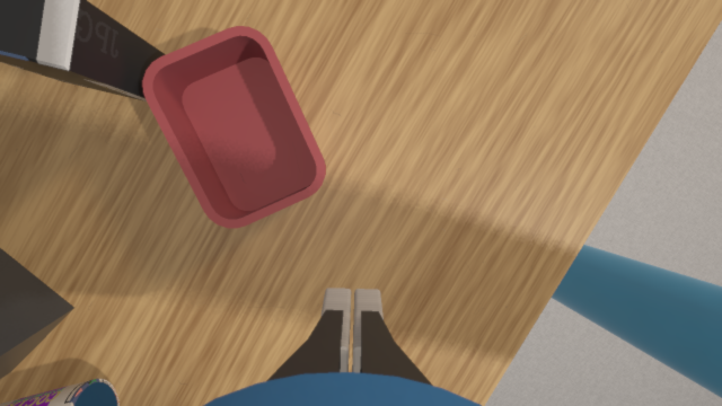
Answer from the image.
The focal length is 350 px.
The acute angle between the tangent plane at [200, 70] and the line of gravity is 0 degrees.
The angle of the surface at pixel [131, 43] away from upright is 0 degrees.
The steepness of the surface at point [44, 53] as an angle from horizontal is 0 degrees.
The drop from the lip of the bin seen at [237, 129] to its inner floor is 2.7 cm.
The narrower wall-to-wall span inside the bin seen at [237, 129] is 4.5 cm.
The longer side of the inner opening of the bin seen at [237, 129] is 6.5 cm.
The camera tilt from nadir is 8 degrees.
